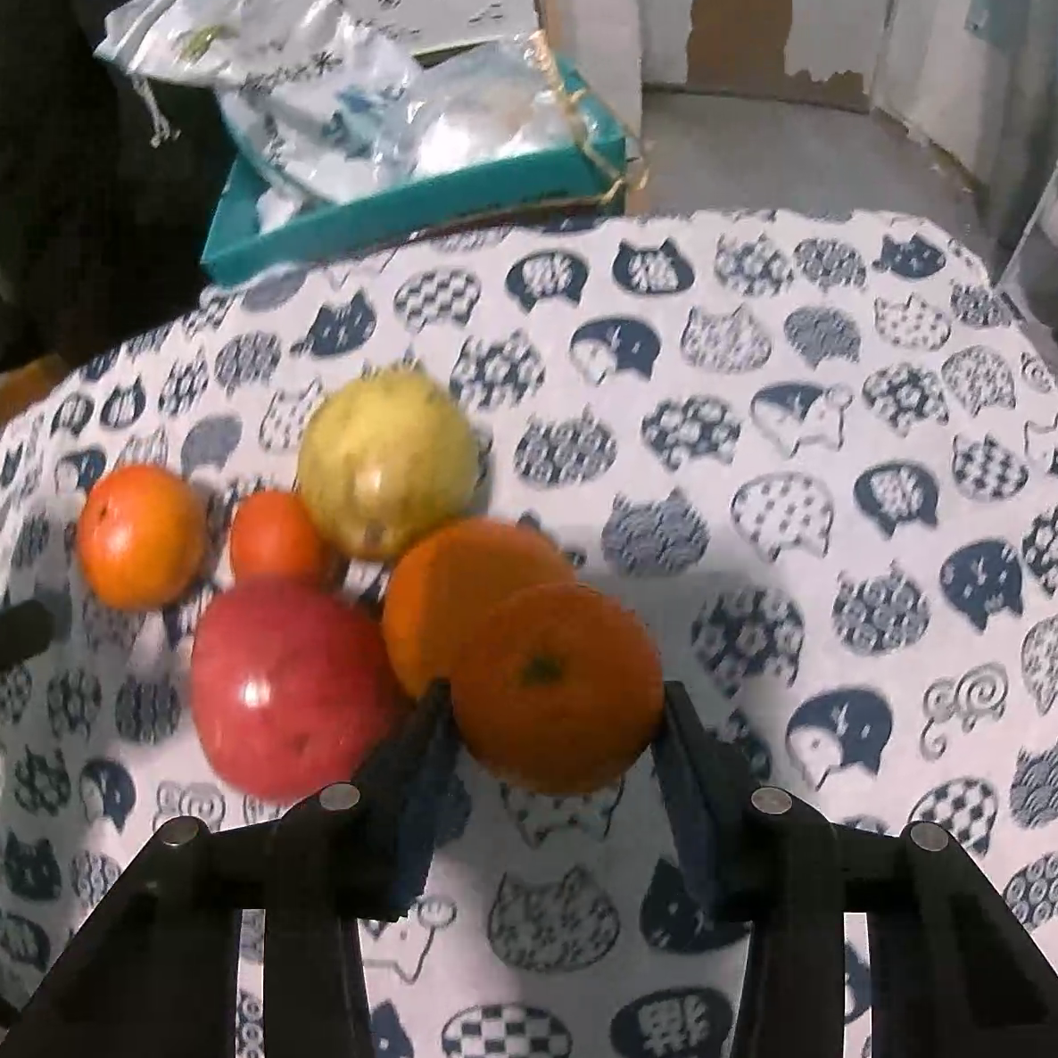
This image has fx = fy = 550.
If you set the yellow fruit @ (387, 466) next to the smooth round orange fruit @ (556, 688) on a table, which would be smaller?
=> the smooth round orange fruit
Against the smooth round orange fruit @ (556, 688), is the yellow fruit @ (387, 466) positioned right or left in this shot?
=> left
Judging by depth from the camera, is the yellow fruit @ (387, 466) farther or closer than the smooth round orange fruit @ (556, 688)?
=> farther
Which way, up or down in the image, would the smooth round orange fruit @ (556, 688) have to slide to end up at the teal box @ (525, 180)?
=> up
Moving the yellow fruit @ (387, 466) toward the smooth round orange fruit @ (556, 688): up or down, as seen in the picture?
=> down
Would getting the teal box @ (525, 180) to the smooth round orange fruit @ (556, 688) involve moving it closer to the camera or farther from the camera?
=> closer
